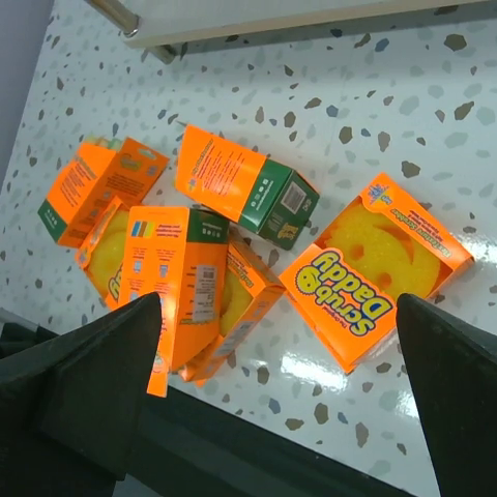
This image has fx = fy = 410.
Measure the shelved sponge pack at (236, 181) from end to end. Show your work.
Real span ≈ 14.5 cm
Opposite edges: (180, 151), (307, 219)
Span in pixels = √((307 - 180)² + (219 - 151)²) = 144 px
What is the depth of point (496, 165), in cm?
34.5
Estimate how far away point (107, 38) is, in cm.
62.6
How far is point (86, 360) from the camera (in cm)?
9.2
